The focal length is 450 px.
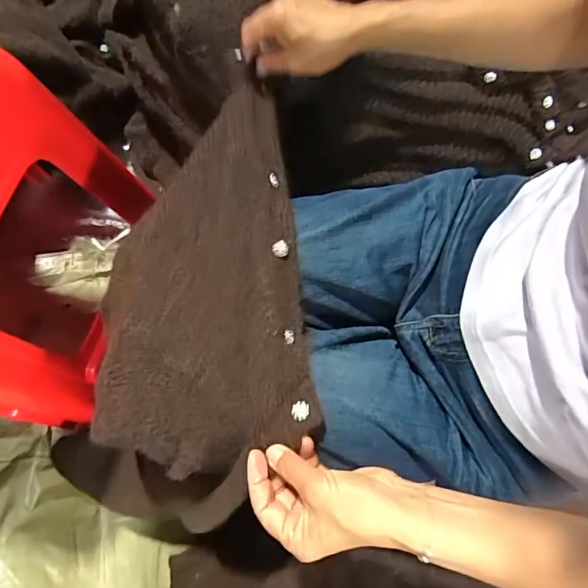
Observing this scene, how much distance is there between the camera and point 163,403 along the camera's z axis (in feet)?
1.282

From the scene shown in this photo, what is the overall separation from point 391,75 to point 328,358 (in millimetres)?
426

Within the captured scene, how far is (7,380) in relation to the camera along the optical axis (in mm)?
513

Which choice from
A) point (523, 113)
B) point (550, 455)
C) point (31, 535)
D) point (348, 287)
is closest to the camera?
point (550, 455)

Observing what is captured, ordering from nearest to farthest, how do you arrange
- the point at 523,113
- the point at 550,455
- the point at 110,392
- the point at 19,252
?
the point at 550,455 < the point at 110,392 < the point at 523,113 < the point at 19,252

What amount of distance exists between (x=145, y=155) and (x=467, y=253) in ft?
2.263

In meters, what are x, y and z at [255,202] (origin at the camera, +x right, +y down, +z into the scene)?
(-0.038, -0.090, 0.445)

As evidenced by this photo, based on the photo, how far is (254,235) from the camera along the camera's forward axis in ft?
1.421

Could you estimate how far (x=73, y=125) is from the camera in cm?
48.8

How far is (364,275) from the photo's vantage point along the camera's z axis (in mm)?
450

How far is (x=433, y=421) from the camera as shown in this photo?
406 mm

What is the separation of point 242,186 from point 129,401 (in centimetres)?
22.7

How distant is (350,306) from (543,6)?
31.0cm

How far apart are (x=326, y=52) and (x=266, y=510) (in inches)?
16.43

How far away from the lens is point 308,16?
0.431m

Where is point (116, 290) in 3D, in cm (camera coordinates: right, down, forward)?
(-17.0, -0.3, 43.4)

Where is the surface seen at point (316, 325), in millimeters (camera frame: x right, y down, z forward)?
(24, 33, 480)

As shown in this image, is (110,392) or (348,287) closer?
(110,392)

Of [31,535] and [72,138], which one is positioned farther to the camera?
[31,535]

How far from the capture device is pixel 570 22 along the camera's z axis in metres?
0.369

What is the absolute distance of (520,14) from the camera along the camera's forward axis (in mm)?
390

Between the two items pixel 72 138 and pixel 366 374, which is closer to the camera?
pixel 366 374

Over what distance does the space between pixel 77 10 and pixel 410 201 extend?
30.53 inches
